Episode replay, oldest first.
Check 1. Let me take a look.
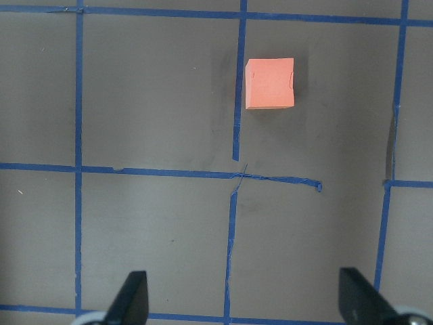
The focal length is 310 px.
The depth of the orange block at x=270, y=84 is 41.4 centimeters.
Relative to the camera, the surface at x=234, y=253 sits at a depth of 49.9 centimeters.
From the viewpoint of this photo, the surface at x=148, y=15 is 46.2 centimeters away.
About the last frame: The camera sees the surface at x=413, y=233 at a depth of 49.1 centimeters.
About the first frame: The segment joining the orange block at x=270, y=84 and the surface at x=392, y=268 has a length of 35.1 centimeters.
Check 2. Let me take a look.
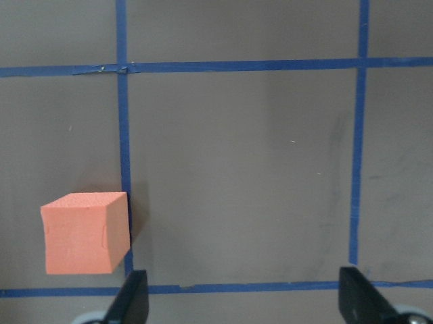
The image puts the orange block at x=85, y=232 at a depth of 27.4 centimeters.
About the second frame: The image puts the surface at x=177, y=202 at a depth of 33.2 centimeters.
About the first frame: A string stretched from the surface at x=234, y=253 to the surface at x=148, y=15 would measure 38.5 centimeters.
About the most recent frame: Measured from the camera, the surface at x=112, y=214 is 28.7 centimeters away.
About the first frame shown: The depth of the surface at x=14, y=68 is 47.3 centimeters.
